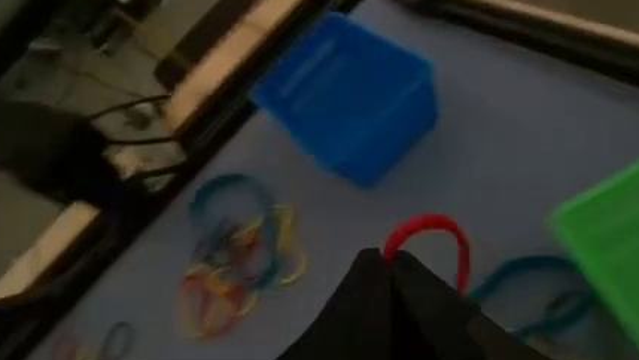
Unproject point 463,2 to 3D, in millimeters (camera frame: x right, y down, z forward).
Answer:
(134, -165, 444)

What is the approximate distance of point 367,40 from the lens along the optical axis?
1.417 ft

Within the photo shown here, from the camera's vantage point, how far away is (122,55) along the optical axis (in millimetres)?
3252

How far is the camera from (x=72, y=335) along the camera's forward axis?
1.702 feet

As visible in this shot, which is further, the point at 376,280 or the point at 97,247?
the point at 97,247

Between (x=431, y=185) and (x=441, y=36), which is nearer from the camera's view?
(x=431, y=185)

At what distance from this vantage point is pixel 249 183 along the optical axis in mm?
486

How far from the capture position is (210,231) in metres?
0.481

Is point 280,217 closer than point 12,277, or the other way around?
point 280,217

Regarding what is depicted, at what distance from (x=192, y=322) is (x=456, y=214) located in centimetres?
24.9

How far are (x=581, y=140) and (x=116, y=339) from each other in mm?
445

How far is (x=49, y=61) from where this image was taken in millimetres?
3956

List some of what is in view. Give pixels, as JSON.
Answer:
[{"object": "red rubber band", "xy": [428, 235]}]

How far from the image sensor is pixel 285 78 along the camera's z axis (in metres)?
0.468

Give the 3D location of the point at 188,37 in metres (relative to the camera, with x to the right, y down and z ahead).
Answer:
(-0.767, -0.834, 2.889)

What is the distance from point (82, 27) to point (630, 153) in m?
4.242

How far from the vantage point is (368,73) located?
0.466 metres

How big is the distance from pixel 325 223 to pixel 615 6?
1398 millimetres
